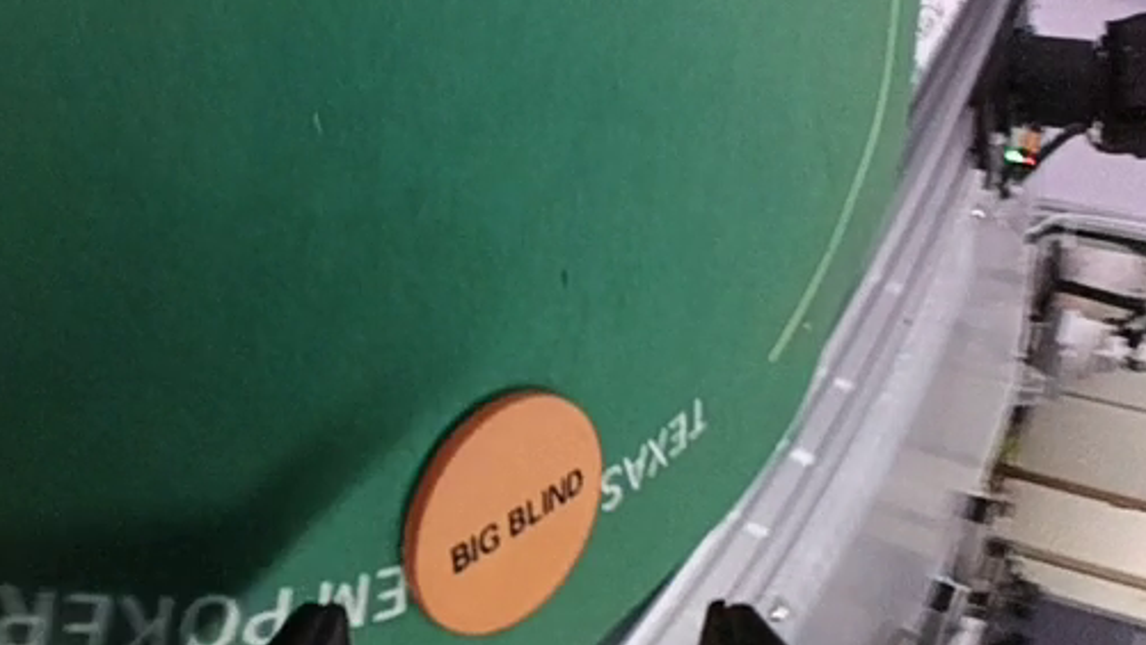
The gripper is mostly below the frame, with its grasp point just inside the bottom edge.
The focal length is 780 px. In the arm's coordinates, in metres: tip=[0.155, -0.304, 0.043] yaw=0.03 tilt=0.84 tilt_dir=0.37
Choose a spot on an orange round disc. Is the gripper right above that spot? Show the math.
Orange round disc: pixel (506, 506)
Where the gripper would land: (373, 544)
Offset right in the picture ≈ 0.029 m
Offset up in the picture ≈ -0.003 m
Picture right, in the arm's axes = (cos(yaw), sin(yaw)) = (cos(0.03), sin(0.03)) = (1.000, 0.030)
Picture up, in the arm's axes = (-sin(yaw), cos(yaw)) = (-0.030, 1.000)
Move = offset right · picture right + offset up · picture up = 0.029 · (1.000, 0.030) + (-0.003) · (-0.030, 1.000) = (0.029, -0.002) m
Target = tip + move = (0.155, -0.304) + (0.029, -0.002) = (0.184, -0.306) m
Length of the move = √(0.029² + (-0.002)²) = 0.029 m
Lined up (within 0.02 m)? 0.029 ≥ 0.02, so no
